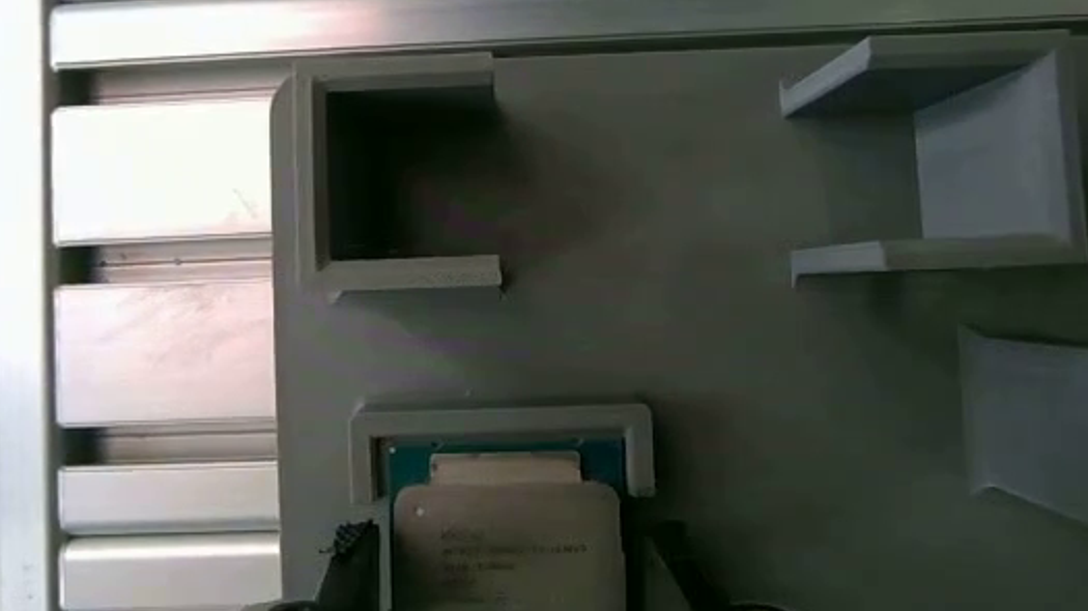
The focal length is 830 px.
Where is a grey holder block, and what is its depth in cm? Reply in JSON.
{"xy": [987, 102], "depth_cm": 14.6}
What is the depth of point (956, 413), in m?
0.167
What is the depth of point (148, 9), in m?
0.184
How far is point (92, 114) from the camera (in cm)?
18.3
